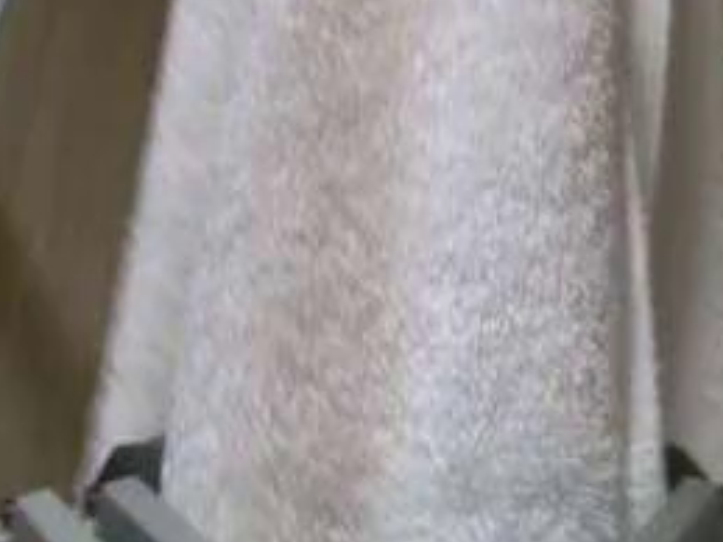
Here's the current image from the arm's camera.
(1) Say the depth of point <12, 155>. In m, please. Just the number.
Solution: 0.914
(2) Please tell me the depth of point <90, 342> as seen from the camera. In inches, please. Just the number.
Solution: 36.4
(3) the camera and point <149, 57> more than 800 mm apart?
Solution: yes
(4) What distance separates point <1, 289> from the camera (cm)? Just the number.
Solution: 87.6
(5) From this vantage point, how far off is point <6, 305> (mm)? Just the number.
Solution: 874
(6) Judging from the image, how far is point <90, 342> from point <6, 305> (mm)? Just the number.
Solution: 88
